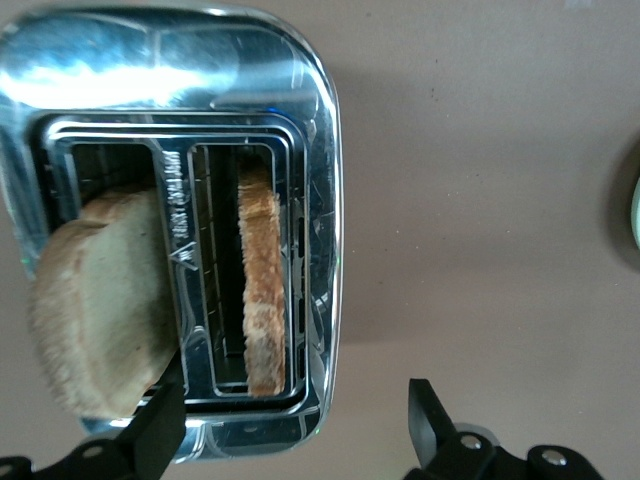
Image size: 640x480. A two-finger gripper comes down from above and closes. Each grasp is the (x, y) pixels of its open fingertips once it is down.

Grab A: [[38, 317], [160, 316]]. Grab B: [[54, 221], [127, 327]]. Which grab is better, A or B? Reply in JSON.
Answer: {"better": "A", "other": "finger_hits_object"}

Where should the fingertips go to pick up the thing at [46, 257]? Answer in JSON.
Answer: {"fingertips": [[24, 252], [163, 364]]}

